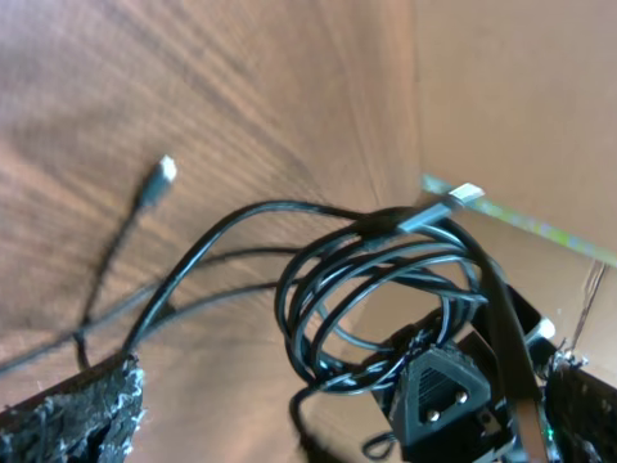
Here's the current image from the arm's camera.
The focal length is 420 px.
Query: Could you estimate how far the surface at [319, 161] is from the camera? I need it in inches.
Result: 18.0 inches
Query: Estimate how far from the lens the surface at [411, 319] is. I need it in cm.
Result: 94.8 centimeters
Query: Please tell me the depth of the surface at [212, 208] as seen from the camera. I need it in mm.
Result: 330 millimeters
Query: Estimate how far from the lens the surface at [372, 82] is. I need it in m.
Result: 0.489 meters
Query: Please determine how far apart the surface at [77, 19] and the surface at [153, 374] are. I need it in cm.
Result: 26.5 centimeters
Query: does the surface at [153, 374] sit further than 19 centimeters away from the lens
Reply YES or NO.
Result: YES
